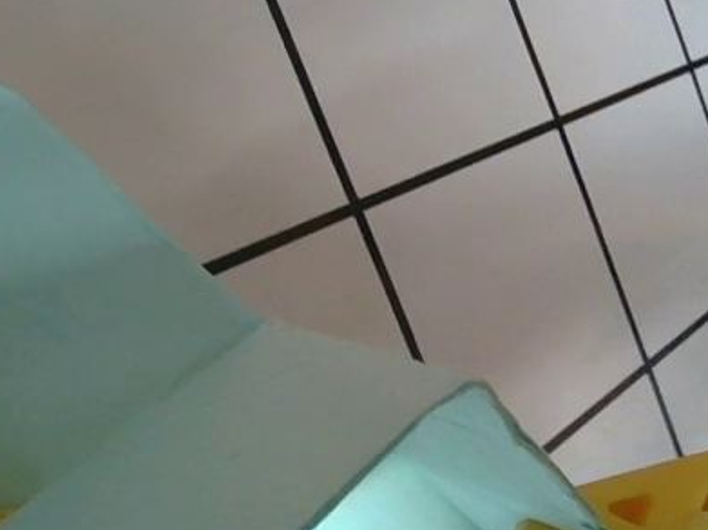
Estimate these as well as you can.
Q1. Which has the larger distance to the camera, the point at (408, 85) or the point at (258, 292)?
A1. point at (408, 85)

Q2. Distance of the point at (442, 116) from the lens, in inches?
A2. 9.3

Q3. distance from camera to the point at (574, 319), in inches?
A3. 10.1

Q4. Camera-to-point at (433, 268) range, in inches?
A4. 8.9

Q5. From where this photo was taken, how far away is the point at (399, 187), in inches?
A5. 8.8

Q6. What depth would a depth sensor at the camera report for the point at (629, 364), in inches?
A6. 10.6

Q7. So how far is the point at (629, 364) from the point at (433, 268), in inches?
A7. 3.9

